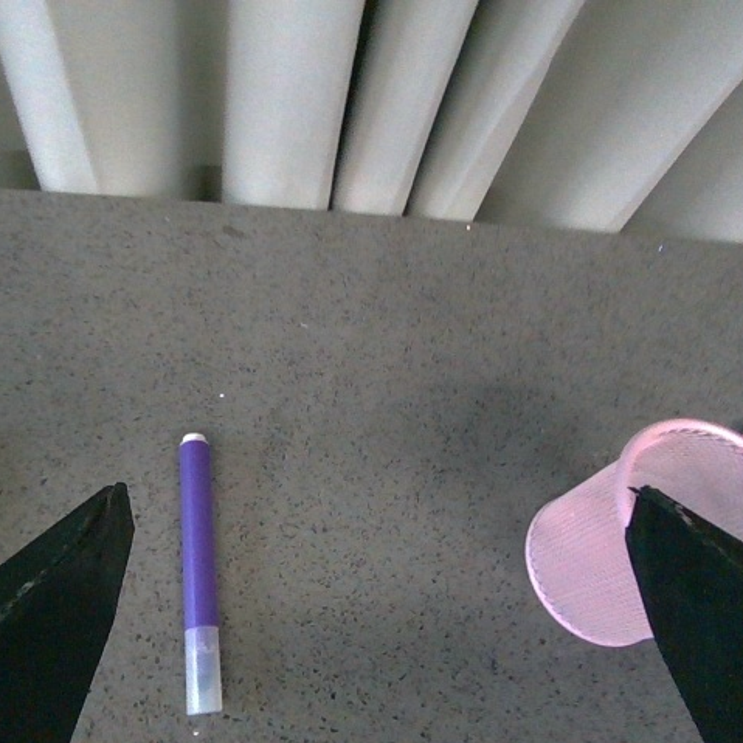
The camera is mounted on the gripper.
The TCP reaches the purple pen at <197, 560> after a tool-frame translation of 3in to the left, 6in down and 5in forward.
